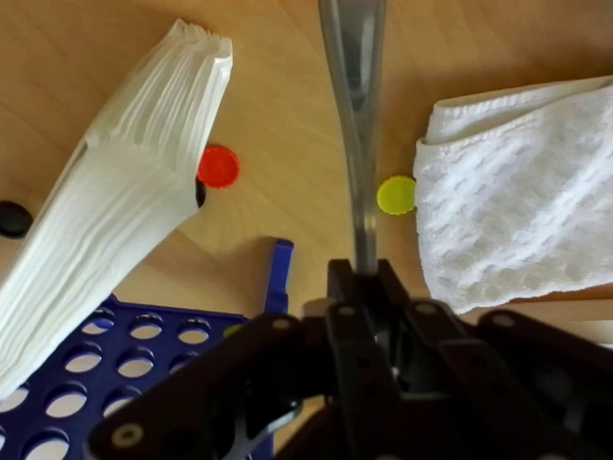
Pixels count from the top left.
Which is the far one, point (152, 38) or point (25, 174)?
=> Point (25, 174).
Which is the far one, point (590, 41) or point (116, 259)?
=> Point (590, 41).
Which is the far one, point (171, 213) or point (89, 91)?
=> Point (89, 91).
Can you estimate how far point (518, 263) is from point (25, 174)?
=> 36.9 centimetres.
